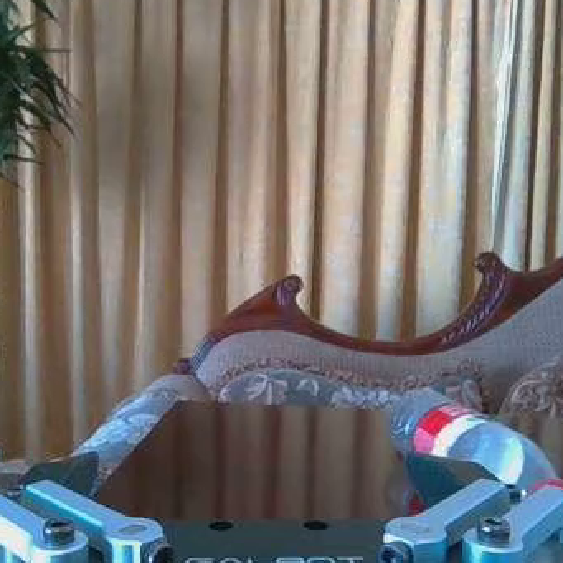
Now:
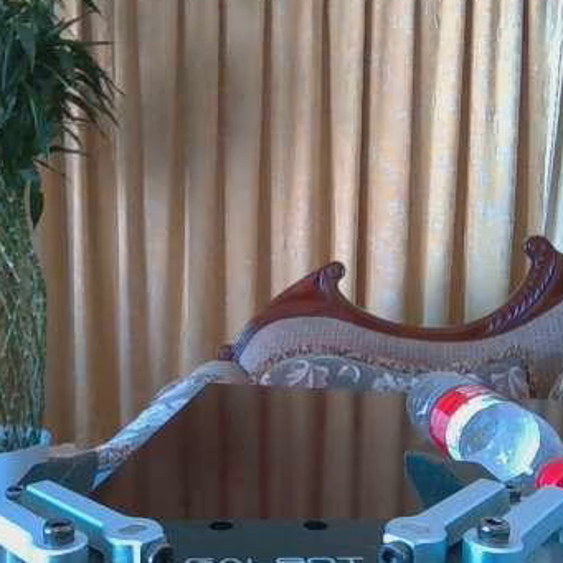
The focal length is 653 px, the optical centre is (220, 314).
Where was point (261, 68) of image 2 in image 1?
[218, 81]
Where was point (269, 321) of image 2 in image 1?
[227, 334]
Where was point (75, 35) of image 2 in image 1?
[30, 41]
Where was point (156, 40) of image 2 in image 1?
[112, 50]
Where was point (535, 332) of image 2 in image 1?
[486, 346]
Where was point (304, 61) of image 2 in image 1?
[261, 76]
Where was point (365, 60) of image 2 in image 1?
[321, 76]
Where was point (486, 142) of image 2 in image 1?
[437, 160]
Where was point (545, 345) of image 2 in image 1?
[496, 359]
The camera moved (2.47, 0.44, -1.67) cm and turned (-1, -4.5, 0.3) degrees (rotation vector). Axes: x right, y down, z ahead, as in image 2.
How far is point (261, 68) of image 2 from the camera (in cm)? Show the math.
Same point in image 1: (218, 81)
Lens distortion: small
Corrected for the turn = (218, 81) rotated by (1, 4.5, -0.3) degrees = (268, 67)
Disparity in x = 268 - 261 = 7 px, too small to triangulate
Depth ~ 239.6 cm
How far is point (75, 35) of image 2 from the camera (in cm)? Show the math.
Same point in image 1: (30, 41)
Lens distortion: small
Corrected for the turn = (30, 41) rotated by (1, 4.5, -0.3) degrees = (82, 34)
Disparity in x = 82 - 75 = 7 px, too small to triangulate
Depth ~ 247.2 cm
